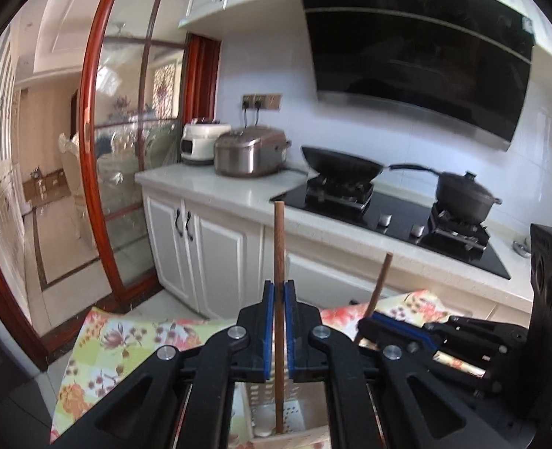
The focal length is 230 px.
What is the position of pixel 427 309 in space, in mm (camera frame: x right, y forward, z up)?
(361, 428, -198)

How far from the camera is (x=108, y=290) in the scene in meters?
1.28

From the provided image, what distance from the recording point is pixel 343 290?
2.029 ft

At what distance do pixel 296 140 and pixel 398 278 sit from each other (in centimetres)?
87.0

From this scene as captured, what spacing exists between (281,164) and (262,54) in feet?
2.30

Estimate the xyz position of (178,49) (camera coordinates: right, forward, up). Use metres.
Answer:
(-0.617, 1.027, 1.111)

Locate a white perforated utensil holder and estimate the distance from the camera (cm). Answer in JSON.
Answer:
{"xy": [298, 422], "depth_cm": 22.2}

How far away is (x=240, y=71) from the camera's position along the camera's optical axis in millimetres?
1150

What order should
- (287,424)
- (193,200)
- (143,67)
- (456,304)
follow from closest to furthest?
(287,424) → (456,304) → (193,200) → (143,67)

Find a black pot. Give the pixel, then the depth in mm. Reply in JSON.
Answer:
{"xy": [466, 196], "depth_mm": 508}

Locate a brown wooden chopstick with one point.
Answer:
[279, 247]

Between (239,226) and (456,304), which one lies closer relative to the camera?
(456,304)

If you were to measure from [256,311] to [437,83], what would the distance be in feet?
3.13

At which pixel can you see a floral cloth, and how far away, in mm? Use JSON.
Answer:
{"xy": [106, 351], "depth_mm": 268}

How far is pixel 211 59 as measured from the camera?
1159 millimetres

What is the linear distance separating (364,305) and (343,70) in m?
0.86

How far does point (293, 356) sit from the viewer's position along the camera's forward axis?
6.8 centimetres

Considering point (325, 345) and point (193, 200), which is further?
point (193, 200)

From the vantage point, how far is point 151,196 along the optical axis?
3.233 ft

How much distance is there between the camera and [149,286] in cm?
133.2

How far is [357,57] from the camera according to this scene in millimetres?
667

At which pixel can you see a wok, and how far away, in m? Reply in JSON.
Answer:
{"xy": [339, 162], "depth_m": 0.669}
